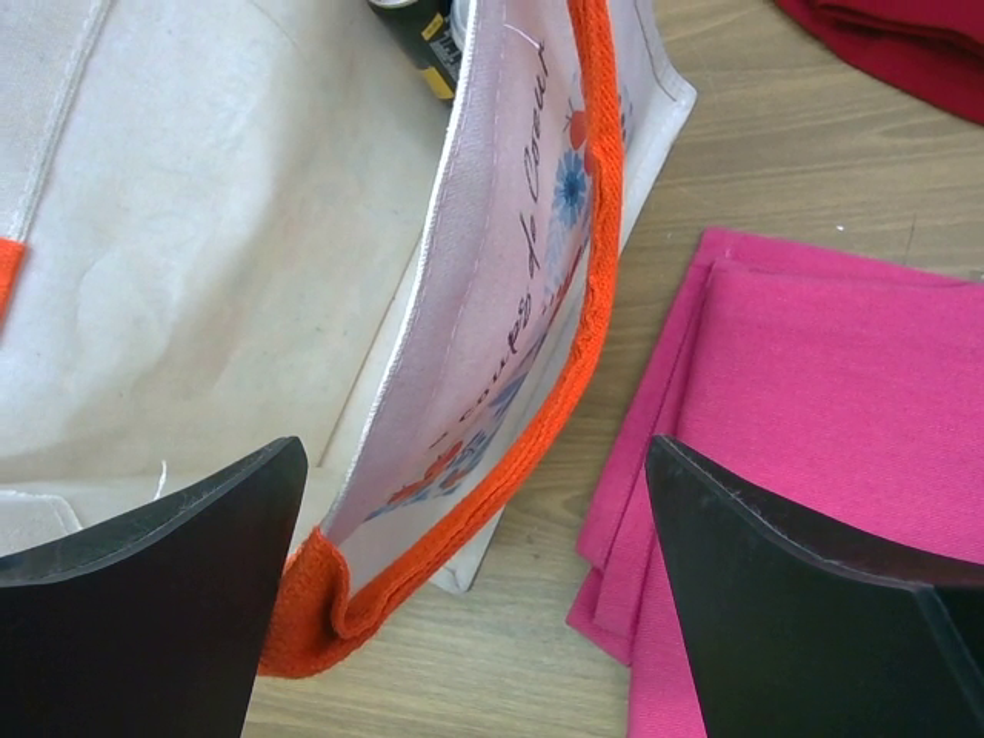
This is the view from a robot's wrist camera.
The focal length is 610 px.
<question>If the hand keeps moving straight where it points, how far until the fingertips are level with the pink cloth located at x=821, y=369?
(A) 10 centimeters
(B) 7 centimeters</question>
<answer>(A)</answer>
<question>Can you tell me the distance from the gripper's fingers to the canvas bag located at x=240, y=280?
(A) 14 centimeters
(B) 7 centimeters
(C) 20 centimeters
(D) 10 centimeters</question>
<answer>(C)</answer>
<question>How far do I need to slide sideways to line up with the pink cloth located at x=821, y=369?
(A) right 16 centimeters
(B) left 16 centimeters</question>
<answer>(A)</answer>
